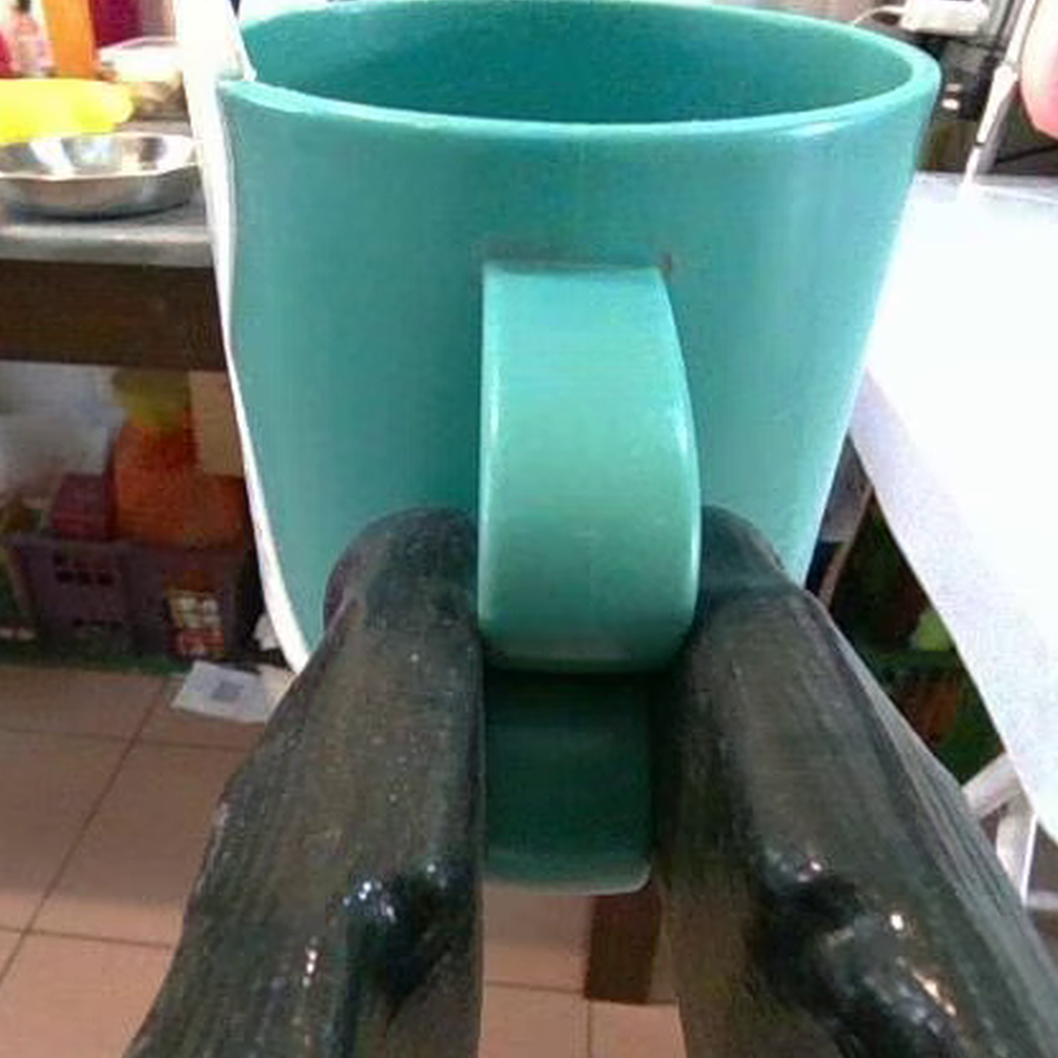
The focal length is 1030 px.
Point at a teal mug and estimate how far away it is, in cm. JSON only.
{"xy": [555, 247], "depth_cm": 8.5}
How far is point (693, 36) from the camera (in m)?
0.147
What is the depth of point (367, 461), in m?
0.108
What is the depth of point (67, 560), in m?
1.278
